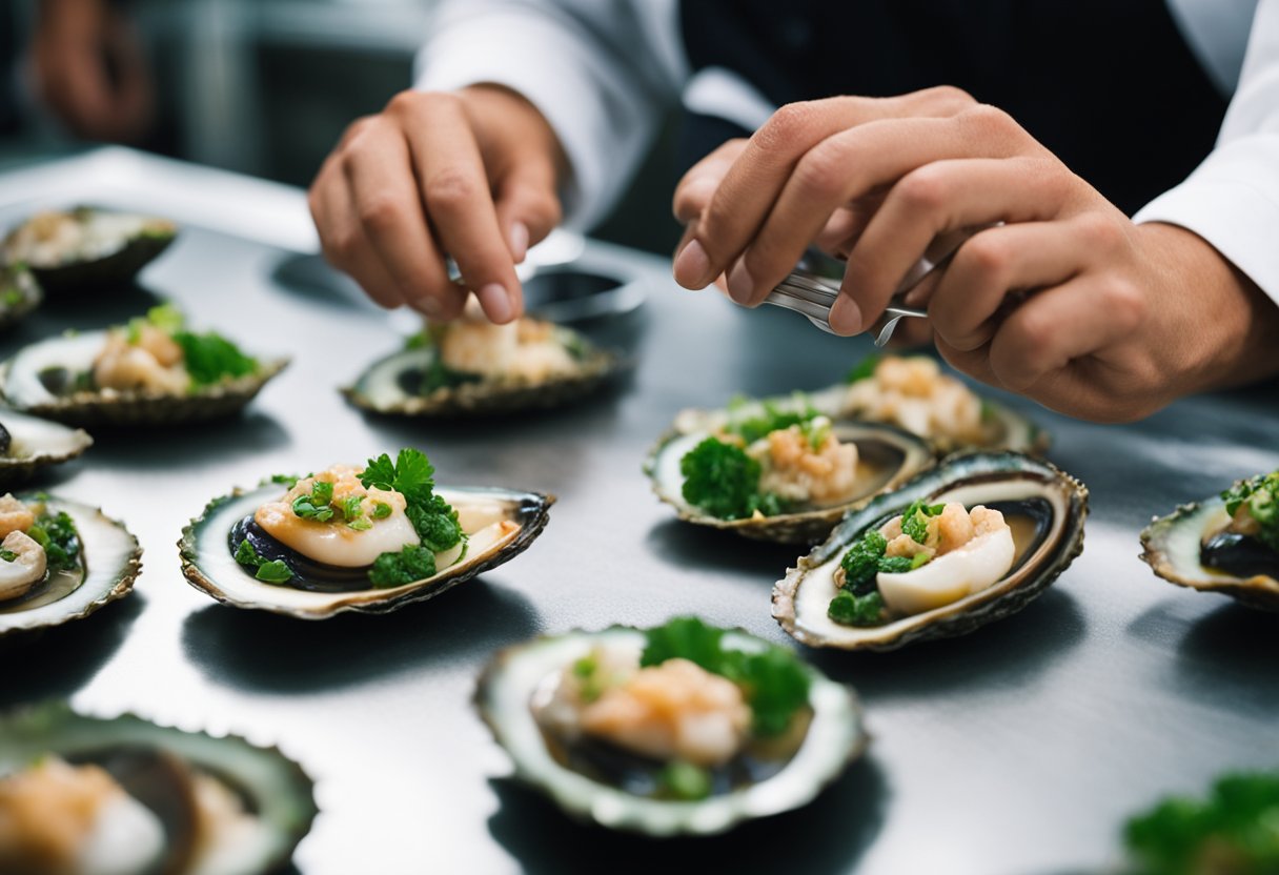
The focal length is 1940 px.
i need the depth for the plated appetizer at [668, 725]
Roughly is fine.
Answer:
About 472mm from the camera.
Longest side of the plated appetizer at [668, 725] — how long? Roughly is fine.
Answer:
It's 96mm long.
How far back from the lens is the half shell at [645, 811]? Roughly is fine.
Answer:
I'd say 463mm.
